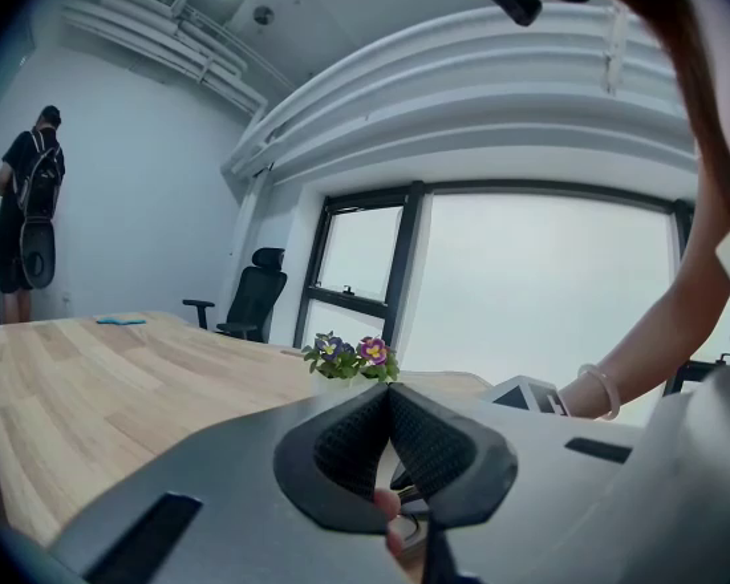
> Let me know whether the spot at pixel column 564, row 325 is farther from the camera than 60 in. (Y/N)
N
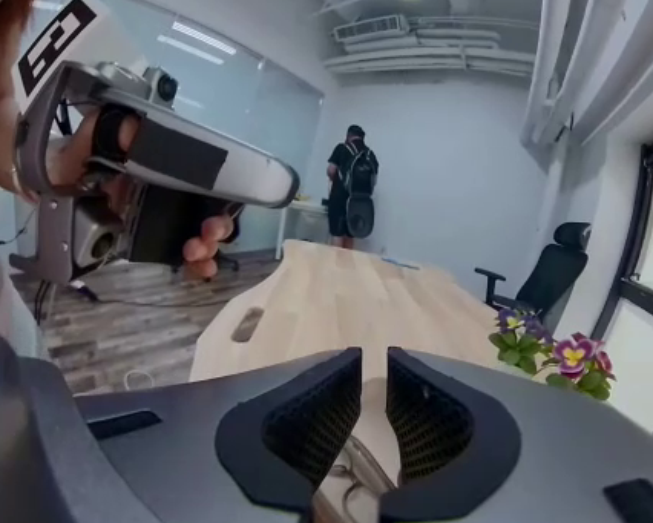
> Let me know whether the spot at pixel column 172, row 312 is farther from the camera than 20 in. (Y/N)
Y
